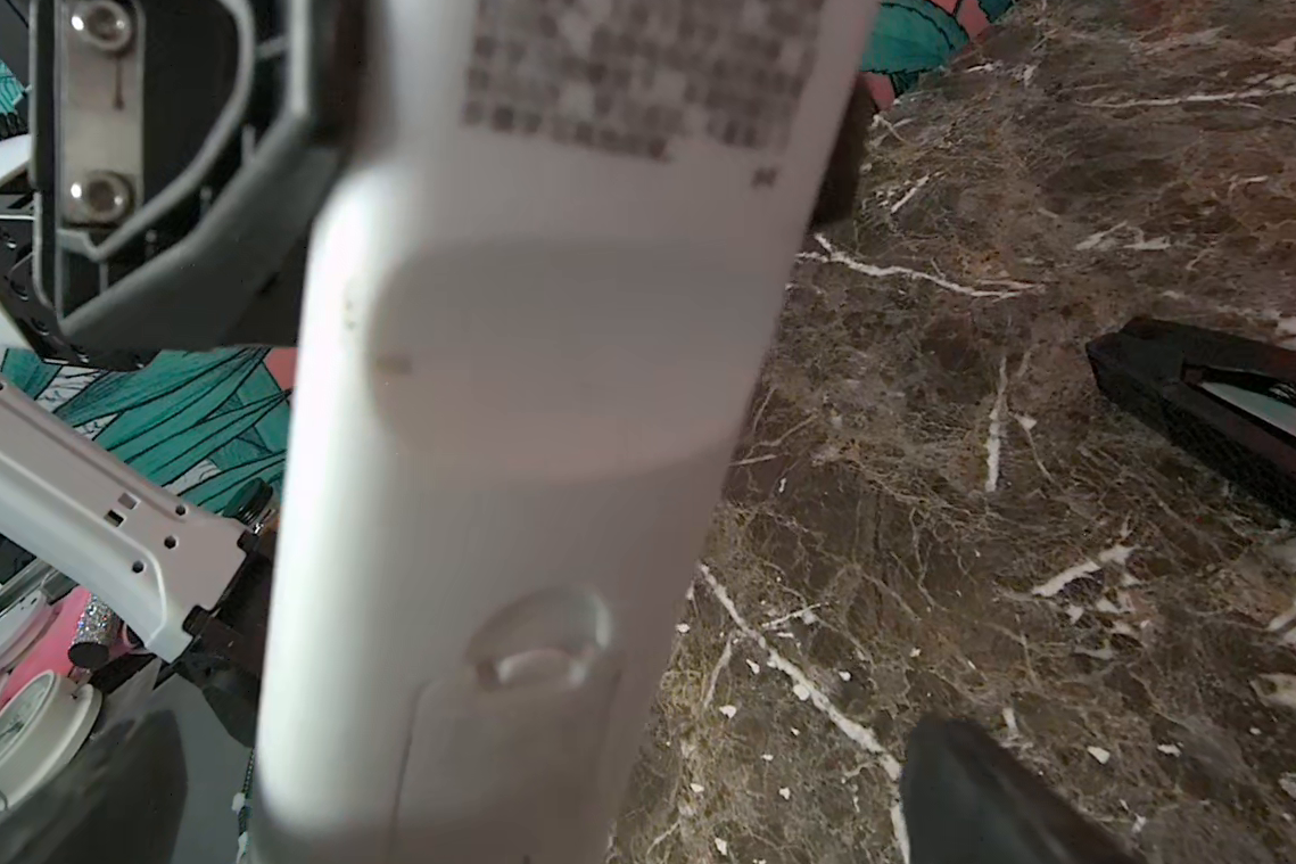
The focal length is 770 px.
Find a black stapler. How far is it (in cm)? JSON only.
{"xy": [1276, 416], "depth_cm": 29.2}
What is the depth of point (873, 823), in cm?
29.4
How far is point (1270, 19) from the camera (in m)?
0.475
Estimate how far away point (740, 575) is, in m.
0.416
